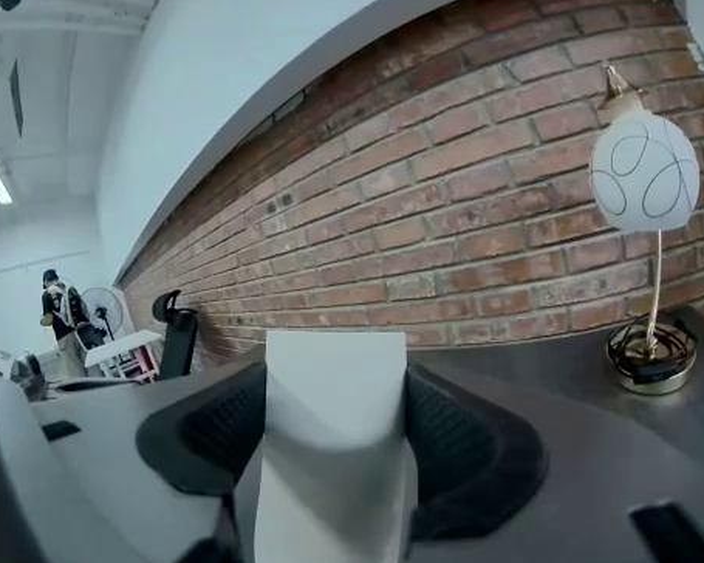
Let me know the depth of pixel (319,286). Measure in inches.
25
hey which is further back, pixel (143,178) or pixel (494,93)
pixel (143,178)
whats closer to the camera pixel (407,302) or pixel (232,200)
pixel (407,302)
